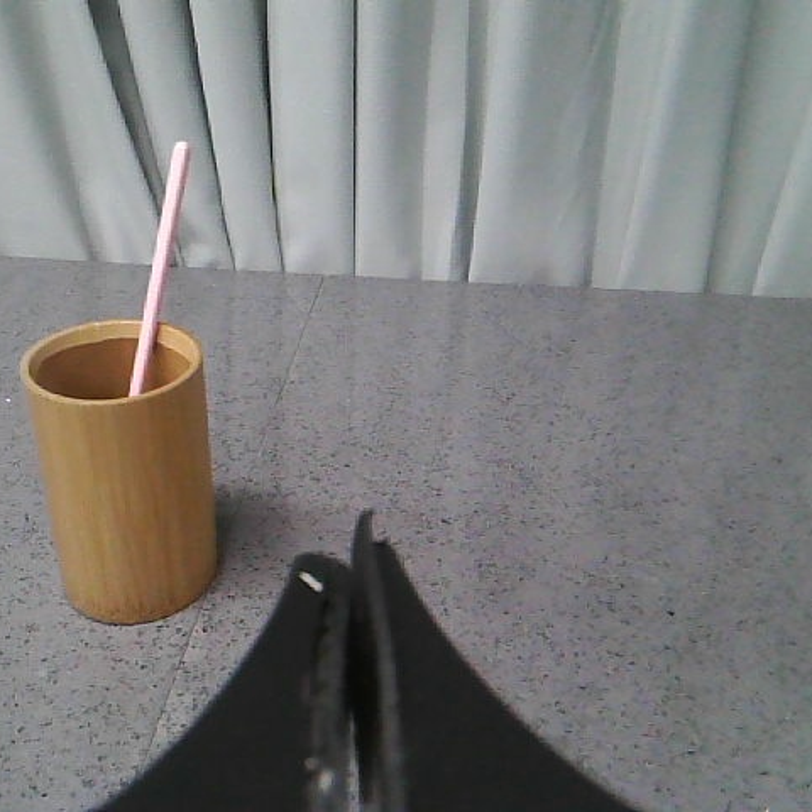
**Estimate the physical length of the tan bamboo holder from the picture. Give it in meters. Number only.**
0.149

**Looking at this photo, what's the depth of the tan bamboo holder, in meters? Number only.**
0.368

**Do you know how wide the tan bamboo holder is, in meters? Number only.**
0.077

